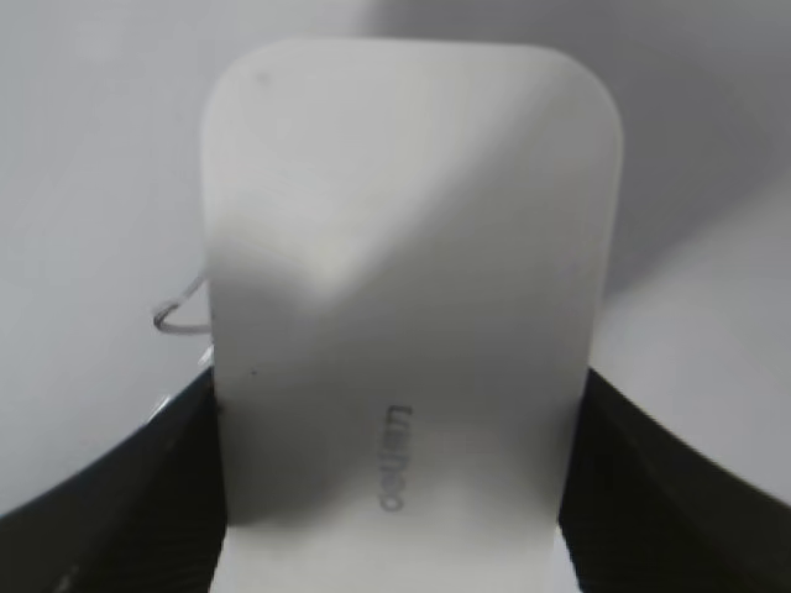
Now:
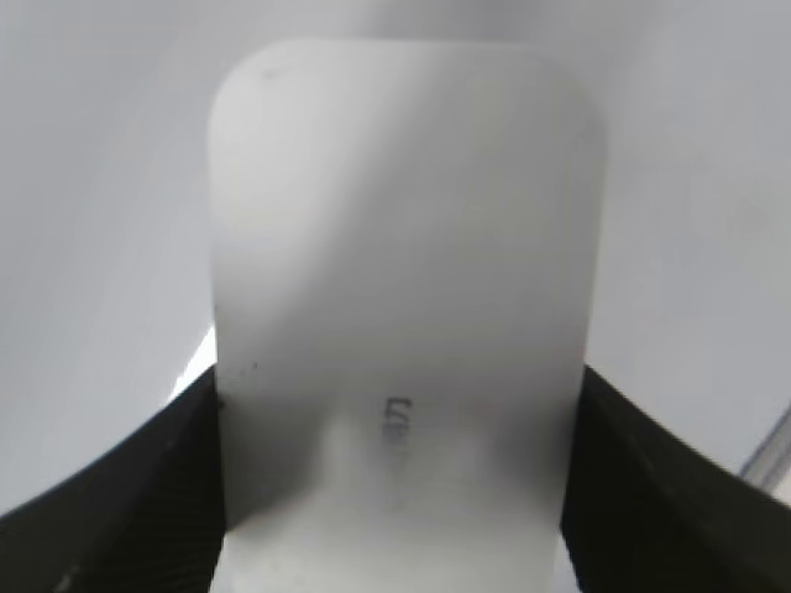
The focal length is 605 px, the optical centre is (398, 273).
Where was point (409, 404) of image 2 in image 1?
moved
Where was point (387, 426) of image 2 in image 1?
moved
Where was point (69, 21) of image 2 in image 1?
out of view
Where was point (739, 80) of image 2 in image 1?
out of view
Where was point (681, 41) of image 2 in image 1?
out of view
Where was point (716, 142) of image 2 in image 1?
out of view
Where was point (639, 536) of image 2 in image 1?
on the gripper
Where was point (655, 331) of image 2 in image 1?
out of view
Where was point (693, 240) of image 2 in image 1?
out of view
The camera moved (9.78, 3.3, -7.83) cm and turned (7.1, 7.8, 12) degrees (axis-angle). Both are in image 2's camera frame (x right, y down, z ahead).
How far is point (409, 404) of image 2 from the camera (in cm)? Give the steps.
Same point in image 1: it moved, so can't triangulate
Depth by eye ≈ 10.0 cm
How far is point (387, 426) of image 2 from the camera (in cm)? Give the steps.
Same point in image 1: it moved, so can't triangulate
Depth by eye ≈ 10.1 cm
